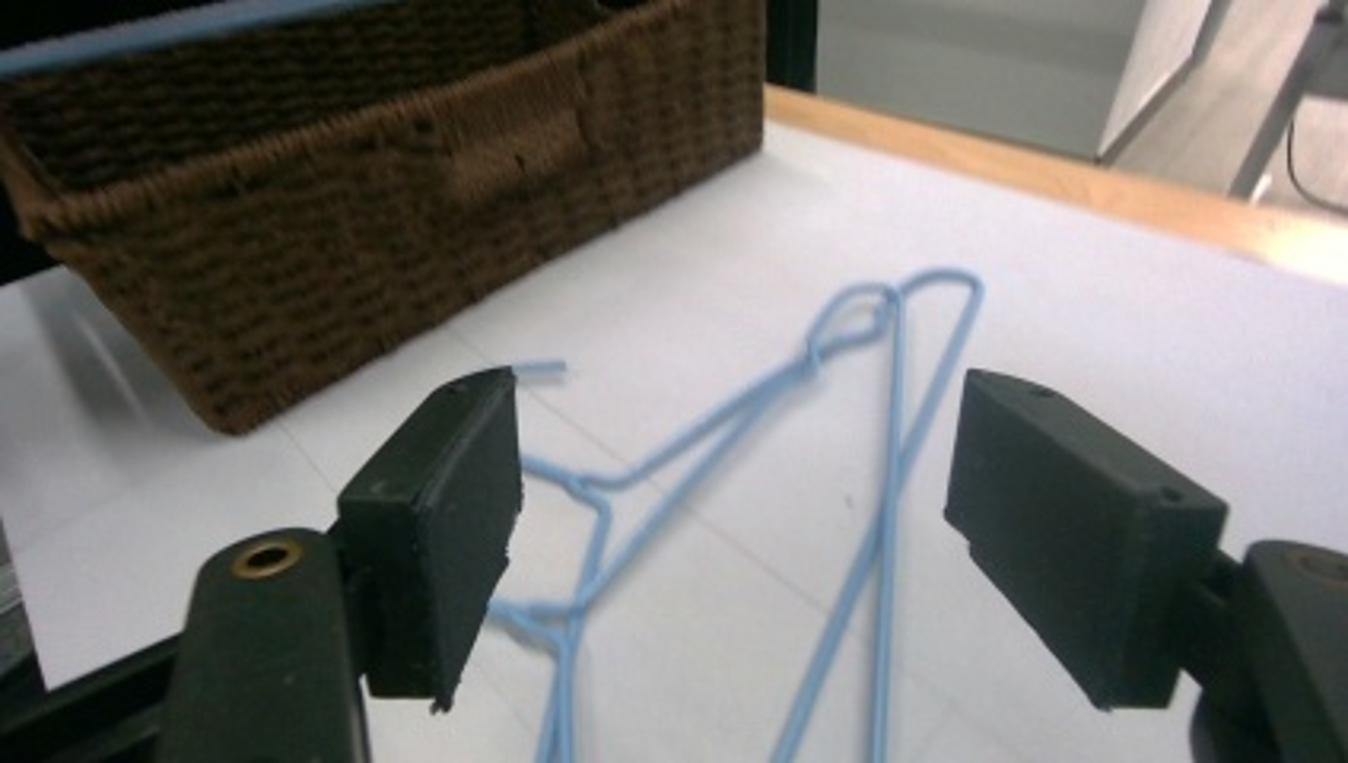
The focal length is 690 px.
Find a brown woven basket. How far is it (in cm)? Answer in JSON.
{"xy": [294, 182], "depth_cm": 28.0}
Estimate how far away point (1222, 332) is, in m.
0.310
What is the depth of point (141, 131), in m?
0.440
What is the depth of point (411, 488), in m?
0.069
